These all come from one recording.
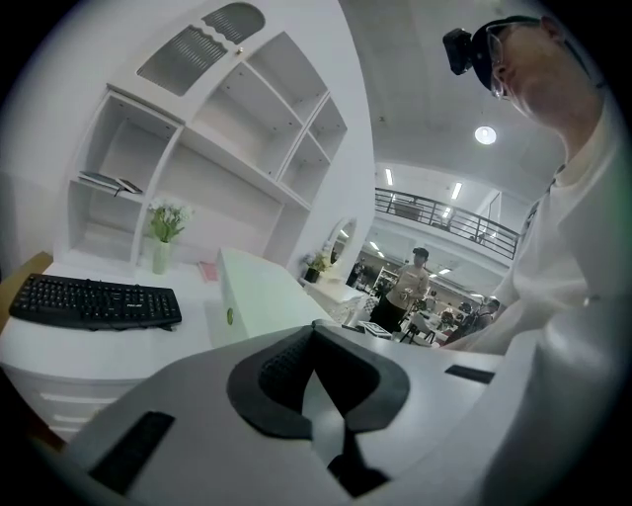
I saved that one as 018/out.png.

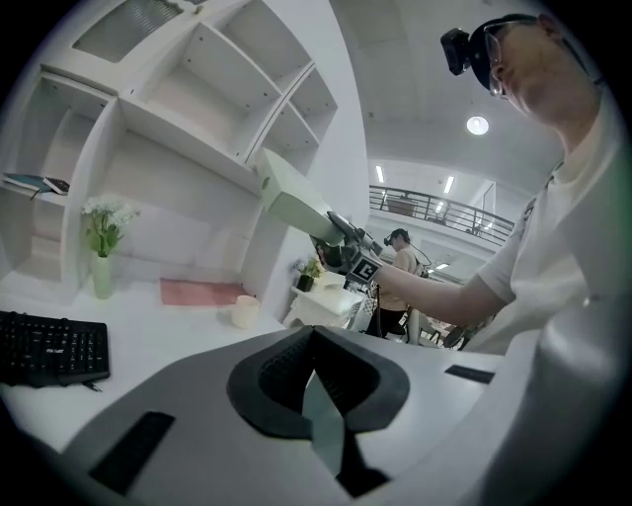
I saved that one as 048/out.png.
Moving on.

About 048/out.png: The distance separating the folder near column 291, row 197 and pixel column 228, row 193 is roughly 0.50 m.
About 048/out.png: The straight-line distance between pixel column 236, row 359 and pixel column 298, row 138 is 0.81 m.
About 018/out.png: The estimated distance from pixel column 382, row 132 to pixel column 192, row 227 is 5.34 m.
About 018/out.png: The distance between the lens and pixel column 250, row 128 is 0.59 m.
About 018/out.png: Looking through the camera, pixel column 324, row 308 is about 1.23 m away.
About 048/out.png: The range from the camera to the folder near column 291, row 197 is 0.27 m.
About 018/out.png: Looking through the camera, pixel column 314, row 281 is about 1.38 m away.
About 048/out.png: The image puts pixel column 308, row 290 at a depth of 1.18 m.
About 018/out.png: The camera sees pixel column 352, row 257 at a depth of 2.32 m.
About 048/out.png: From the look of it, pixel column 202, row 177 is 0.48 m from the camera.
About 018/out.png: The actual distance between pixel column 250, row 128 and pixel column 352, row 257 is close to 2.09 m.
